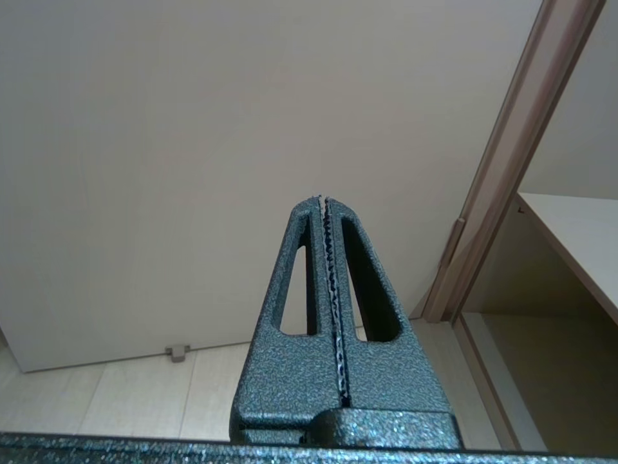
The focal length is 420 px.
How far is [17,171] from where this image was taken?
1.939 ft

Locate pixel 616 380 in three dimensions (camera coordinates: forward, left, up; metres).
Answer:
(0.870, -0.622, -0.301)

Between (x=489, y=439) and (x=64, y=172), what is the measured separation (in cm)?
91.7

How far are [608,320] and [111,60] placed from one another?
1.113m

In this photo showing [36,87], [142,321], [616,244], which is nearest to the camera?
[36,87]

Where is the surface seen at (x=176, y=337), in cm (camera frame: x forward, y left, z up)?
(87.8, 28.9, -22.8)

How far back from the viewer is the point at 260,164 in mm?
677

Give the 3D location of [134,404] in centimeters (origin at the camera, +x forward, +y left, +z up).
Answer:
(81.8, 35.8, -35.2)

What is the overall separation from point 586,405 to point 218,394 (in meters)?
0.730

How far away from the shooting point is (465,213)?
2.746ft

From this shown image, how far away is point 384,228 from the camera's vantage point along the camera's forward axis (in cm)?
82.3

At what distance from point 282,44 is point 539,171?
0.495m

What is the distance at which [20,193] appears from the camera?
0.612 metres

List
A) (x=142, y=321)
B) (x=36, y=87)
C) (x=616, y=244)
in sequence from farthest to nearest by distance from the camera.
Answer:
1. (x=142, y=321)
2. (x=616, y=244)
3. (x=36, y=87)

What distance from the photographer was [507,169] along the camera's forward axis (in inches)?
29.88

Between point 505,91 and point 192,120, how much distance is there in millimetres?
504

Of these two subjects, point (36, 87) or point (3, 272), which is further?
point (3, 272)

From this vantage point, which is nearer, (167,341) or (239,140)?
(239,140)

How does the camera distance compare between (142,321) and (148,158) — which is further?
(142,321)

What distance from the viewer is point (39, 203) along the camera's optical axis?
2.063 feet

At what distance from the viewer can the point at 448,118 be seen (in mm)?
701

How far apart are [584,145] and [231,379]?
0.790m

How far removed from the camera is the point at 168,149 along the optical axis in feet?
2.054
